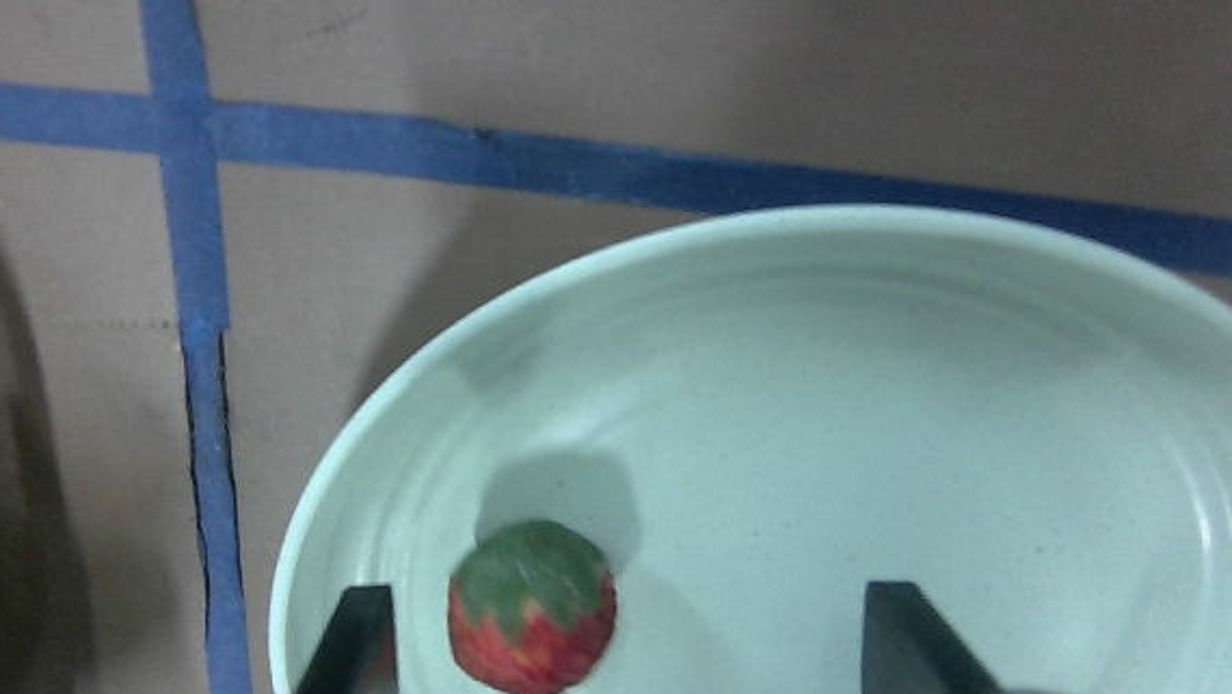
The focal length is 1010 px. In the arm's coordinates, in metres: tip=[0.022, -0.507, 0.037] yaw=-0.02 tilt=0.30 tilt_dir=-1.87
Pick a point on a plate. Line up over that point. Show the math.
Plate: pixel (783, 407)
Going straight down, the gripper lands at: (636, 502)
Gap right in the image ~ 0.026 m
Gap up in the image ~ 0.023 m
Image right, in the arm's axes = (cos(yaw), sin(yaw)) = (cos(-0.02), sin(-0.02)) = (1.000, -0.020)
Image up, in the arm's axes = (-sin(yaw), cos(yaw)) = (0.020, 1.000)
Move = gap right * image right + gap up * image up = 0.026 * (1.000, -0.020) + 0.023 * (0.020, 1.000) = (0.026, 0.022) m
Goal = tip + move = (0.022, -0.507) + (0.026, 0.022) = (0.048, -0.485) m
Distance to move = sqrt(0.026**2 + 0.022**2) = 0.034 m
Already lined up (within 0.02 m)? 0.034 >= 0.02, so no
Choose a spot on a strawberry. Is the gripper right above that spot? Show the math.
Strawberry: pixel (532, 597)
Going straight down, the gripper lands at: (636, 502)
Gap right in the image ~ -0.017 m
Gap up in the image ~ -0.004 m
Image right, in the arm's axes = (cos(yaw), sin(yaw)) = (cos(-0.02), sin(-0.02)) = (1.000, -0.020)
Image up, in the arm's axes = (-sin(yaw), cos(yaw)) = (0.020, 1.000)
Move = gap right * image right + gap up * image up = -0.017 * (1.000, -0.020) + (-0.004) * (0.020, 1.000) = (-0.017, -0.004) m
Goal = tip + move = (0.022, -0.507) + (-0.017, -0.004) = (0.005, -0.511) m
Distance to move = sqrt((-0.017)**2 + (-0.004)**2) = 0.017 m
Lined up (within 0.02 m)? 0.017 < 0.02, so yes
